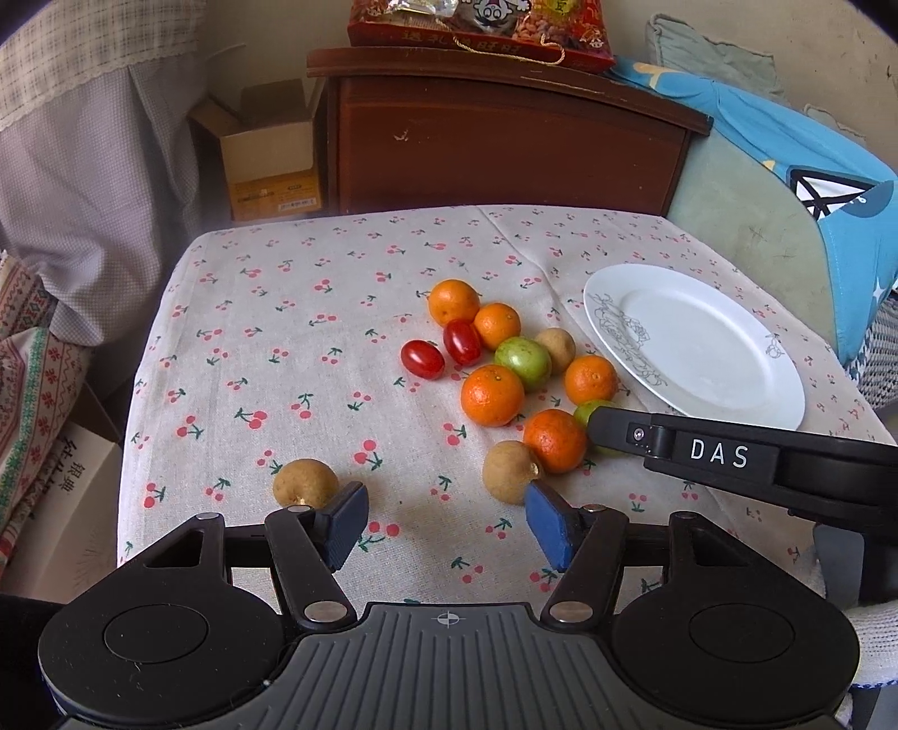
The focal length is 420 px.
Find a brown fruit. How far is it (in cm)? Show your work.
Pixel: (509, 465)
Endpoints: (493, 496), (526, 446)
Apparent size = √((526 - 493)² + (496 - 446)²) = 60 px
Real size ≈ 2.7 cm
Distance = focal length · real size / apparent size = 420 · 2.7 / 60 = 18.9 cm
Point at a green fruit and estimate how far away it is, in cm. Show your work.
Pixel: (522, 356)
Endpoints: (504, 341), (547, 379)
Apparent size = √((547 - 504)² + (379 - 341)²) = 57 px
Real size ≈ 3.1 cm
Distance = focal length · real size / apparent size = 420 · 3.1 / 57 = 22.8 cm
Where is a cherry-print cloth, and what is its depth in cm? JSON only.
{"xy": [282, 328], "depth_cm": 25.6}
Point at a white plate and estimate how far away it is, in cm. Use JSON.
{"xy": [681, 336], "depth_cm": 29.4}
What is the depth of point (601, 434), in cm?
17.9
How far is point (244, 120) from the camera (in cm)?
59.5
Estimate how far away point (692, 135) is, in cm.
43.0
